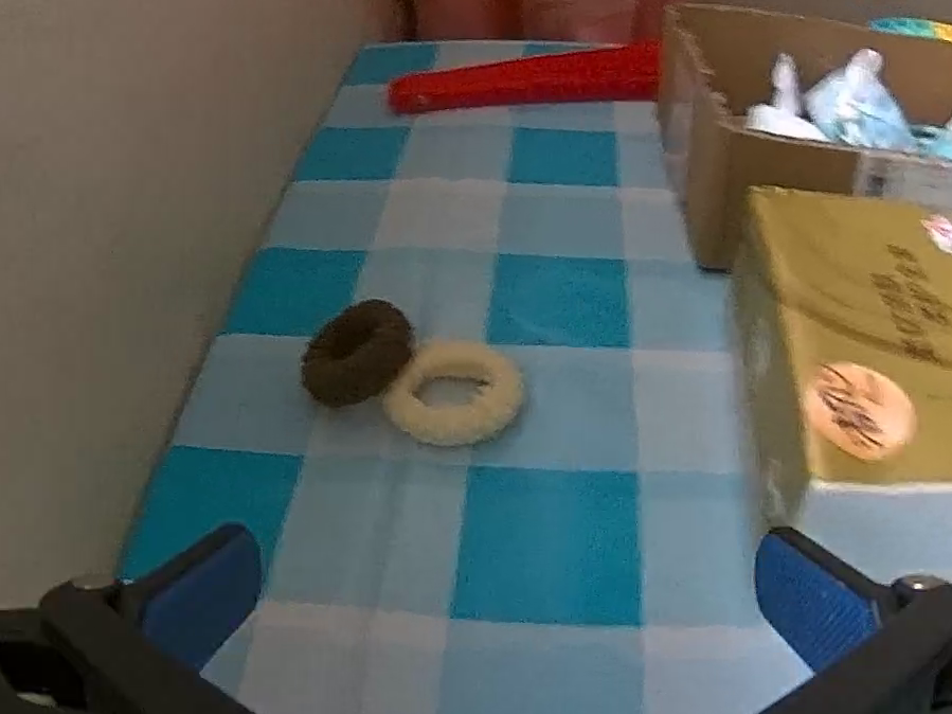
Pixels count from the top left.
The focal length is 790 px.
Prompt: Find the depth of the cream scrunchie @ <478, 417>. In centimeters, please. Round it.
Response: Around 26 cm.

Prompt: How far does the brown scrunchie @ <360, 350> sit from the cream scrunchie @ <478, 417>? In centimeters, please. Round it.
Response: Around 5 cm.

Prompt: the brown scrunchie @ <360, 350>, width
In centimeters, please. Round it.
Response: Around 4 cm.

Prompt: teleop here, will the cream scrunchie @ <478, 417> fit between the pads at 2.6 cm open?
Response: No.

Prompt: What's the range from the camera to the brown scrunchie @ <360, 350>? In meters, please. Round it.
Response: Around 0.27 m.

